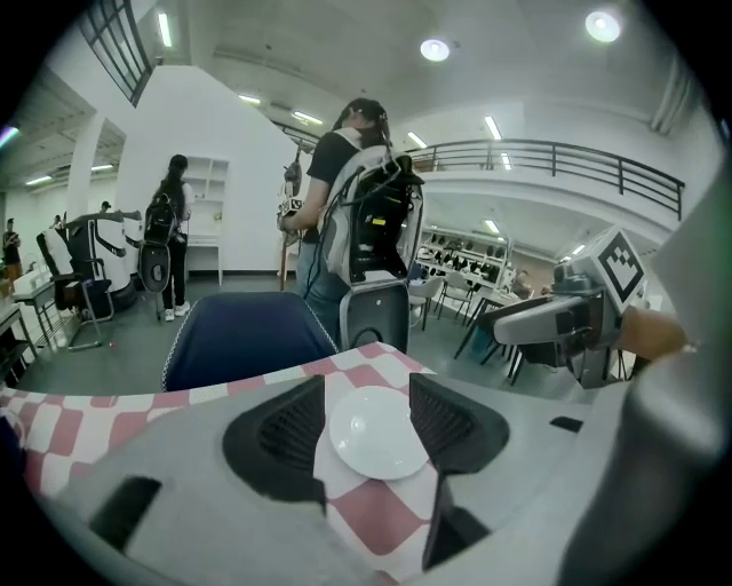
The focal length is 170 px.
[request] Compare point (243, 174) with the backpack at pixel (366, 218): which one is closer to the camera?
[reply] The backpack at pixel (366, 218)
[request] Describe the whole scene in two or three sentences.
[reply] A gripper with dark jaws is held over a table covered with a checkered cloth, with a round plate between the jaws. Beyond the table is a dark blue chair, and people wearing large backpack-like gear stand in a spacious white room. There are more tables and chairs in the background, and a railed upper level above.
[request] farther from camera: point (297, 171) than point (351, 167)? Return a boolean.
[reply] True
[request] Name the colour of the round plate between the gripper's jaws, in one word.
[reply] White
